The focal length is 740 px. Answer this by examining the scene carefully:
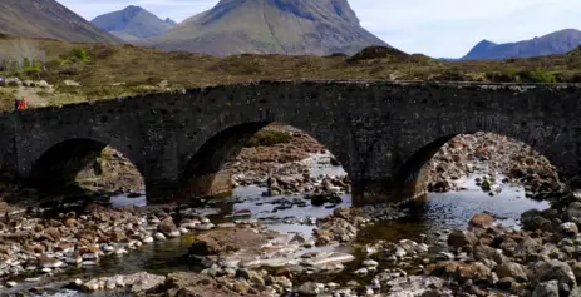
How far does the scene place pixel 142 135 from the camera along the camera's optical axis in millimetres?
35607

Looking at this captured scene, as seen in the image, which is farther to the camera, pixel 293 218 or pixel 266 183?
pixel 266 183

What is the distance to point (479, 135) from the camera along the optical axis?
53203mm

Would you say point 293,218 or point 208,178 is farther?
point 208,178

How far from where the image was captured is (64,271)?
2335 centimetres

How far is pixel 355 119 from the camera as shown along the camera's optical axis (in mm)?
31037

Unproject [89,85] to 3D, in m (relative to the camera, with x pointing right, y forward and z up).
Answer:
(-18.39, 68.44, 5.76)

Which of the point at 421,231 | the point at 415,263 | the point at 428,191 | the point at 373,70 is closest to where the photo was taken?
the point at 415,263

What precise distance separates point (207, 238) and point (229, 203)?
9.69 metres

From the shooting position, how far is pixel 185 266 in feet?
76.9

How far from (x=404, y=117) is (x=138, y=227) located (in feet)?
37.6

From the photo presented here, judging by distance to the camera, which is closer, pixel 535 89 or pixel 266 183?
pixel 535 89

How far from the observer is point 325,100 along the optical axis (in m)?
31.7

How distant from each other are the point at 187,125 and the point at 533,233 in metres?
17.5

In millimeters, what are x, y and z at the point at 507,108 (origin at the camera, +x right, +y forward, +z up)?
(8076, 27252, 1493)

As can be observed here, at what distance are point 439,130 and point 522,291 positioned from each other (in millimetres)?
11894

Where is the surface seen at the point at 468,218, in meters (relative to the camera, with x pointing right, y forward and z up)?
(6.86, 28.31, -2.71)

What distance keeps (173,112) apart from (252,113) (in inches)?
166

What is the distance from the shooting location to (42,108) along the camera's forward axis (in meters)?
37.9

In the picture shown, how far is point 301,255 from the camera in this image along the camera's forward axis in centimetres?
2365

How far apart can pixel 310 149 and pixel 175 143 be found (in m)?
16.5

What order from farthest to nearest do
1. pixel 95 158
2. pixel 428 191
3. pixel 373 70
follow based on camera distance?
pixel 373 70 > pixel 95 158 > pixel 428 191

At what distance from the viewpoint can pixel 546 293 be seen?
16.8m
